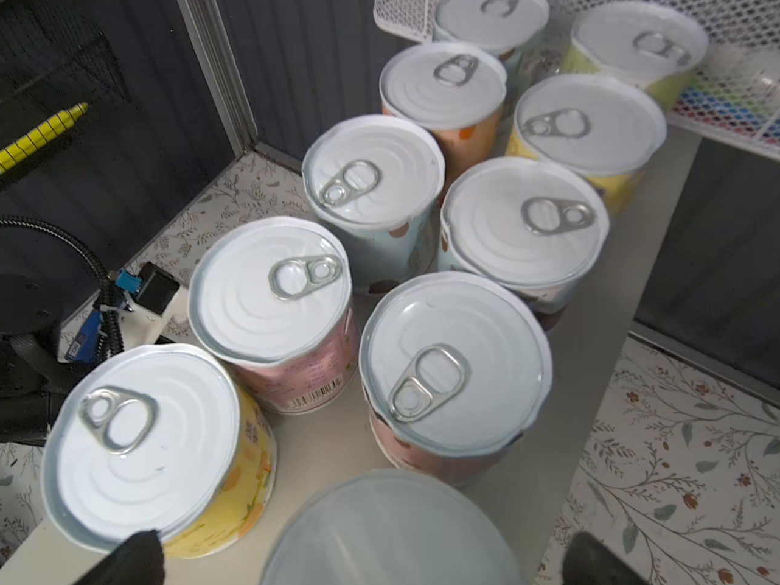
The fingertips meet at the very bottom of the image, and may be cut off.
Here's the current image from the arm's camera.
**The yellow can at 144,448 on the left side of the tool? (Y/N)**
Y

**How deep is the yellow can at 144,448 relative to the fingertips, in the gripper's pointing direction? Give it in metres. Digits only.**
0.058

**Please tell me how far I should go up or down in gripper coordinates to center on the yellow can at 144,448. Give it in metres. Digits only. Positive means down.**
0.022

